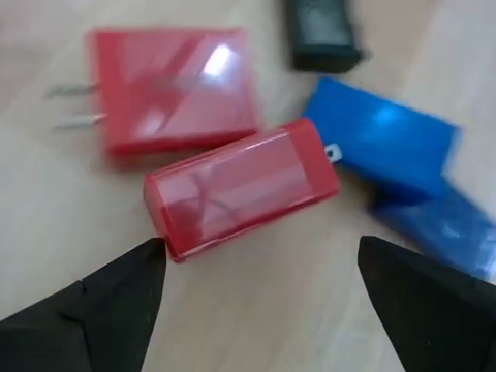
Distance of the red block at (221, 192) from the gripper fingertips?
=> 2.4 cm
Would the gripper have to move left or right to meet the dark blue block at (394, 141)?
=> right
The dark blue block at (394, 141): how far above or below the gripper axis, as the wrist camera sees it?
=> up 2.7 cm
